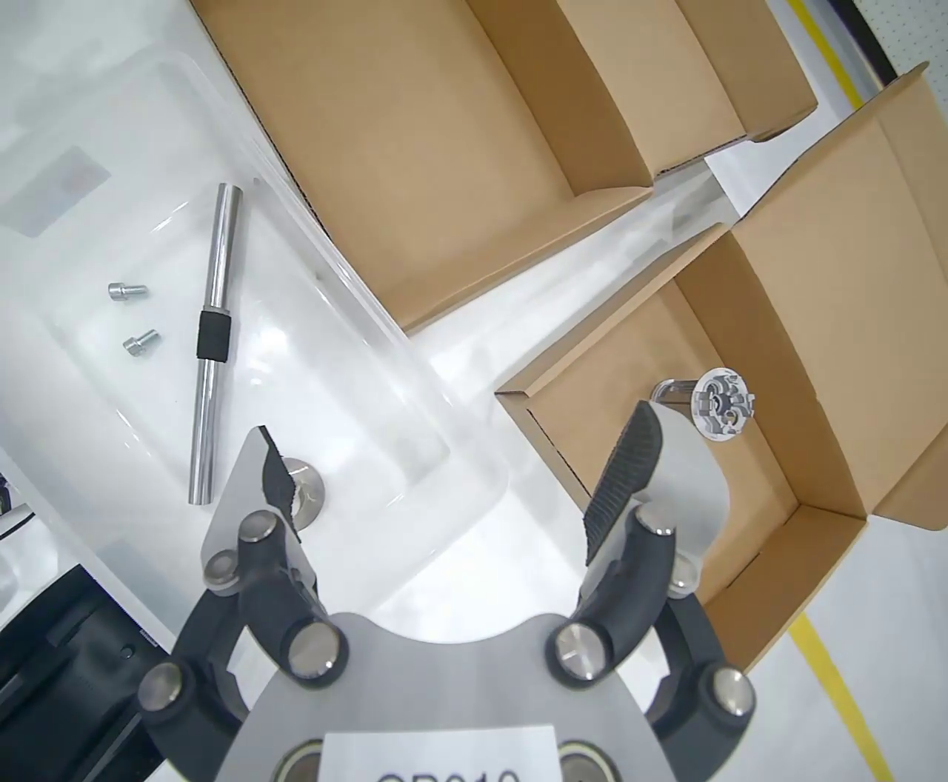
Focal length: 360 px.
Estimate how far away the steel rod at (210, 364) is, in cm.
25.8
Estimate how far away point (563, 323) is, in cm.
31.2
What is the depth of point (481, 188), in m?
0.296
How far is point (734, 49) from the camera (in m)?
0.289
